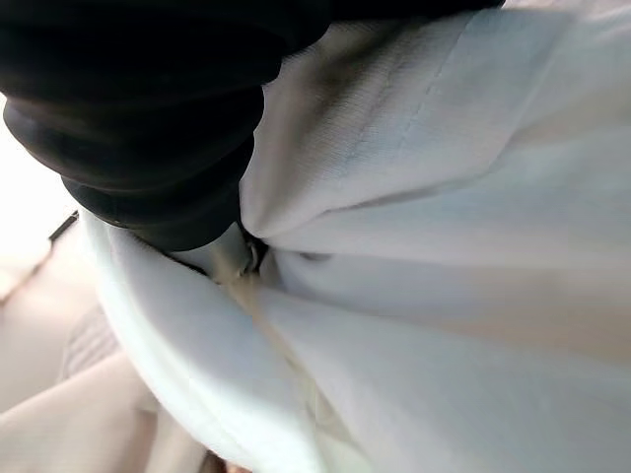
<question>At what distance from the camera does point (x=491, y=407) appear?</question>
<answer>7.4 cm</answer>
<question>Depth to point (x=588, y=369), please.</question>
<answer>7.2 cm</answer>
<question>What distance separates point (x=333, y=164) from the camera?</question>
<answer>6.3 cm</answer>
<question>What's the camera's distance to point (x=542, y=218)?</question>
<answer>6.9 cm</answer>
<question>please estimate depth for point (x=447, y=408)</question>
<answer>7.6 cm</answer>
<question>What depth would a depth sensor at the camera report for point (x=448, y=435)?</question>
<answer>7.4 cm</answer>
